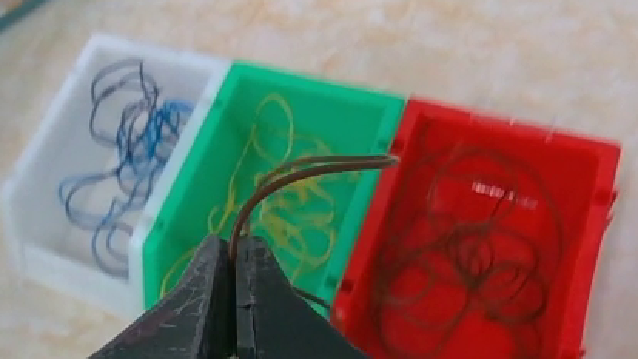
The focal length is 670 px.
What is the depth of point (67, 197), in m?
0.49
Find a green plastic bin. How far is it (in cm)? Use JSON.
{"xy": [344, 117], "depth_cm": 43.0}
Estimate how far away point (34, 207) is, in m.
0.47
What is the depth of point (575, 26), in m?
0.49
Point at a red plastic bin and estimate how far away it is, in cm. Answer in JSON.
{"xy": [470, 268], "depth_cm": 42.4}
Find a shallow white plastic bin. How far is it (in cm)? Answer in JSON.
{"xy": [108, 148], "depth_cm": 50.8}
